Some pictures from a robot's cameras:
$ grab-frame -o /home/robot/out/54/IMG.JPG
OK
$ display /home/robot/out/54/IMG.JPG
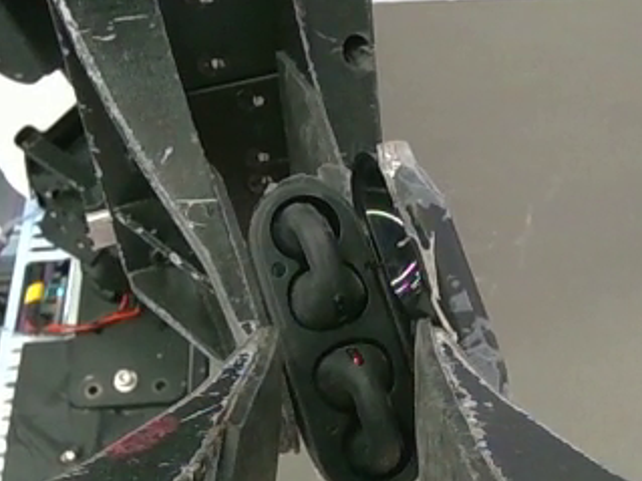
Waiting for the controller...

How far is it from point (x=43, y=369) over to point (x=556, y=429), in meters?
0.312 meters

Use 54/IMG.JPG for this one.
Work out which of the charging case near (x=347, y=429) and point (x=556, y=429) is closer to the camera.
the charging case near (x=347, y=429)

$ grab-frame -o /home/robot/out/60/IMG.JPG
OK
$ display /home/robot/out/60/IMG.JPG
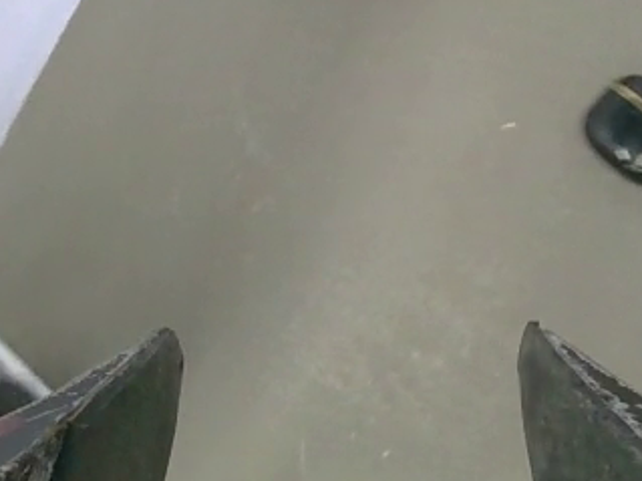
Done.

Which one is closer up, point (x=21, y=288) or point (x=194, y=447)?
point (x=194, y=447)

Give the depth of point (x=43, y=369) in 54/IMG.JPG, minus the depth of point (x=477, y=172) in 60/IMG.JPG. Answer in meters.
0.066 meters

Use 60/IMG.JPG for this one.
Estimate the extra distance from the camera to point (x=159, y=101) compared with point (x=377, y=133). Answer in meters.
0.109 meters

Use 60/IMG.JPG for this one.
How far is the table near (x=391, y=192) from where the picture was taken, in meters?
0.449 meters

